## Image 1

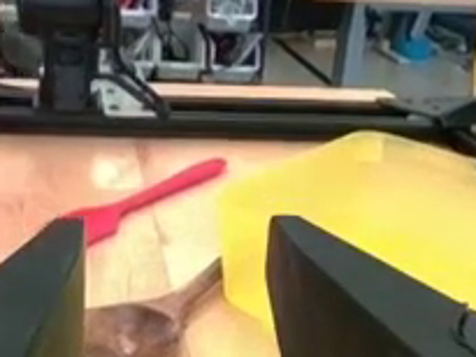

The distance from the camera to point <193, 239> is 52 centimetres.
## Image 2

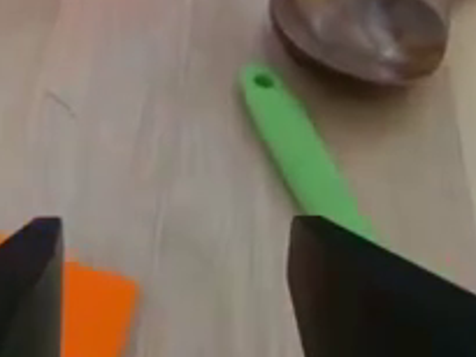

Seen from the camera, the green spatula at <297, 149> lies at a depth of 23 centimetres.
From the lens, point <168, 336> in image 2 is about 20 centimetres away.
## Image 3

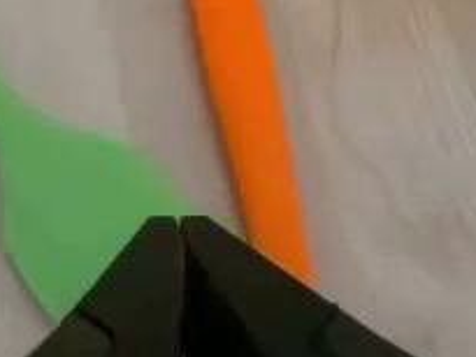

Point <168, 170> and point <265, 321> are 10 centimetres apart.
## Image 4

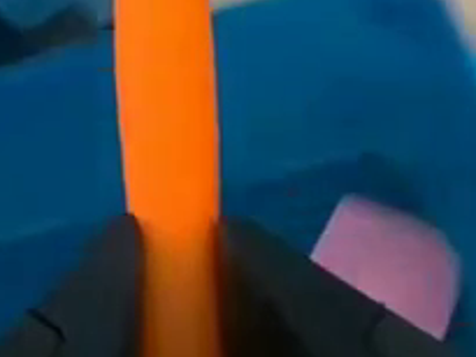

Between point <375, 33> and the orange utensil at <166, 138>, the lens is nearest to the orange utensil at <166, 138>.
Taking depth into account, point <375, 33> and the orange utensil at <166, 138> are 11 centimetres apart.
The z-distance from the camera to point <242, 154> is 23 centimetres.
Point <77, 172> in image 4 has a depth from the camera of 22 centimetres.
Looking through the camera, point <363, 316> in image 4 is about 8 centimetres away.
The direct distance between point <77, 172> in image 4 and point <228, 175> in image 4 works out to 5 centimetres.
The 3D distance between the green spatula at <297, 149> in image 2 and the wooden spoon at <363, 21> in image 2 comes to 6 centimetres.
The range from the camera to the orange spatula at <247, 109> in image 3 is 18 centimetres.
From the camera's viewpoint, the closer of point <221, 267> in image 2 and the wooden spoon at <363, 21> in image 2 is point <221, 267> in image 2.
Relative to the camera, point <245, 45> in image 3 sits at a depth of 18 centimetres.
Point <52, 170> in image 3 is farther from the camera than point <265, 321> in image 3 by 8 centimetres.
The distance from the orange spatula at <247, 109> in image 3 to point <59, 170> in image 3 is 5 centimetres.
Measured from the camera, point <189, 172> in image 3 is 17 centimetres away.
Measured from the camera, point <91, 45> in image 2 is 25 centimetres away.
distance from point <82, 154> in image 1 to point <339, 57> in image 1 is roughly 220 centimetres
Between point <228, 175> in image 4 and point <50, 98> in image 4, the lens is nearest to point <50, 98> in image 4.
